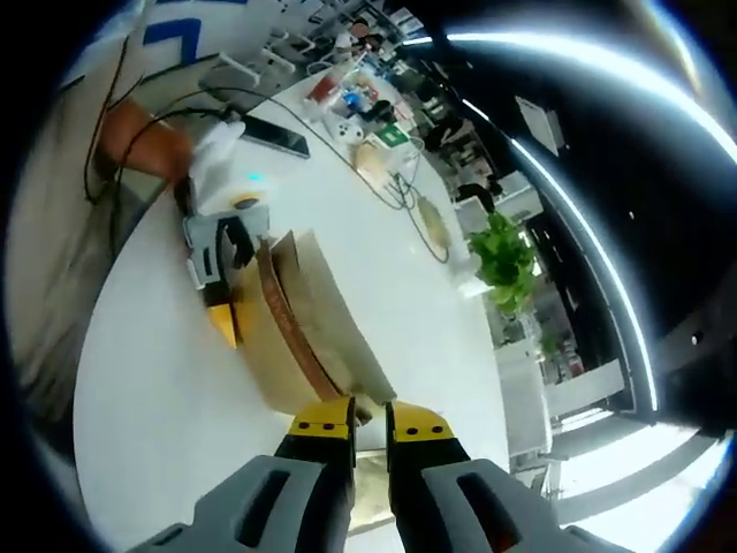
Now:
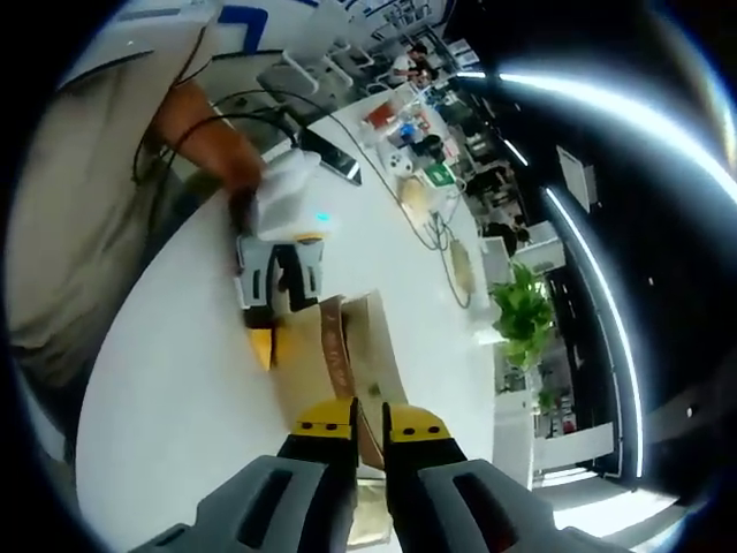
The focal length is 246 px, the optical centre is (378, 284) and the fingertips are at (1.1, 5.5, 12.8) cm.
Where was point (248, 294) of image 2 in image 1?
[201, 273]
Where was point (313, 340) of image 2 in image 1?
[259, 298]
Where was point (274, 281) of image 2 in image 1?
[227, 258]
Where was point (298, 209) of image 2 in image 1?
[228, 175]
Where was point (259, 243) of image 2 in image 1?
[202, 219]
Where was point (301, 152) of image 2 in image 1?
[224, 124]
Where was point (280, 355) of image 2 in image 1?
[243, 330]
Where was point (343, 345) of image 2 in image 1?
[280, 288]
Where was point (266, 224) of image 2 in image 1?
[202, 197]
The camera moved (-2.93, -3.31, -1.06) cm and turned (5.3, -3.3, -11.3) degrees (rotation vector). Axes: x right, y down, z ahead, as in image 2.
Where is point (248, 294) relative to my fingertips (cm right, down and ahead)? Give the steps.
In image 1: (201, 273)
Lens distortion: too large to triangulate
Depth: about 20.2 cm
Right of the camera: about -11.9 cm
Down from the camera: about 0.9 cm
Offset = (right, down, depth) - fingertips = (-11.9, 0.9, 20.2) - (1.1, 5.5, 12.8) = (-13.0, -4.6, 7.4) cm
Would the fingertips close on that exact spot? no
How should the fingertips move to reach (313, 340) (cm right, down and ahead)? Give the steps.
In image 1: (259, 298)
Lens distortion: too large to triangulate
Depth: about 18.2 cm
Right of the camera: about -5.0 cm
Down from the camera: about 4.3 cm
Offset = (right, down, depth) - fingertips = (-5.0, 4.3, 18.2) - (1.1, 5.5, 12.8) = (-6.1, -1.2, 5.4) cm
Would the fingertips close on that exact spot? no
